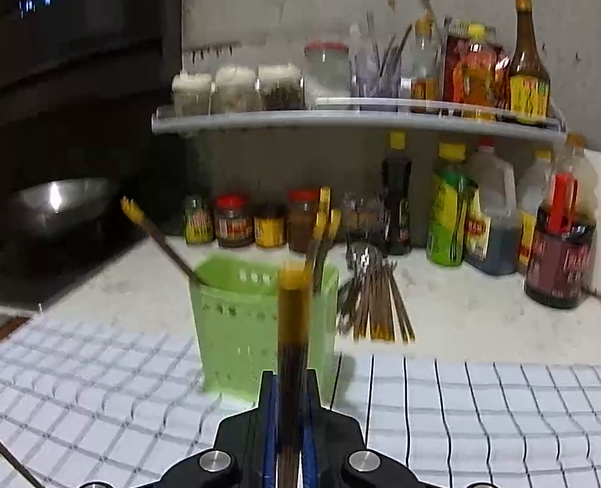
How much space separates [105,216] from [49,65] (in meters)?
0.46

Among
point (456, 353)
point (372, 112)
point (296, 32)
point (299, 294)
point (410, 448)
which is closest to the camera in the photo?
point (299, 294)

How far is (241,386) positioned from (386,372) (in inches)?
6.70

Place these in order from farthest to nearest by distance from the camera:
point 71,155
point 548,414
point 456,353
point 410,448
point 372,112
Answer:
1. point 71,155
2. point 372,112
3. point 456,353
4. point 548,414
5. point 410,448

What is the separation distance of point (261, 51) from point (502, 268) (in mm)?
665

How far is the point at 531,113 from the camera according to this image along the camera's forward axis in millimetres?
593

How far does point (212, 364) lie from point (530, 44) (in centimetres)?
74.8

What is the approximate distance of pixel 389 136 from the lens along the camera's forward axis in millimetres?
748

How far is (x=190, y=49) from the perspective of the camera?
0.79 m

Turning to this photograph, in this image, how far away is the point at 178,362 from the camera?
17.66 inches

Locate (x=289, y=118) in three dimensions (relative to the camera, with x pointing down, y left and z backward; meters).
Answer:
(-0.223, 0.019, -0.672)

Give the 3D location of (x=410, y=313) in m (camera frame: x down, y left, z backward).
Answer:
(0.102, -0.167, -0.569)

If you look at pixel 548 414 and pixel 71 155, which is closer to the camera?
pixel 548 414

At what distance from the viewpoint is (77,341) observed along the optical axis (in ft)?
1.59

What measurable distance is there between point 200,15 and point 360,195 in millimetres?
544

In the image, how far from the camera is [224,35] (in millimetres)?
767

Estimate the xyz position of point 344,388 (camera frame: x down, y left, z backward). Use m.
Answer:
(0.157, -0.049, -0.405)

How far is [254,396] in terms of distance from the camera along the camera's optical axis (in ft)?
1.24

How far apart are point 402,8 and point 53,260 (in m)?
0.91

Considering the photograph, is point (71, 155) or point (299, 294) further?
point (71, 155)

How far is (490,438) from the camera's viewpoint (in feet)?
0.99

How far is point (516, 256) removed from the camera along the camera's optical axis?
69.4 cm

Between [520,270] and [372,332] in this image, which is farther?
[520,270]
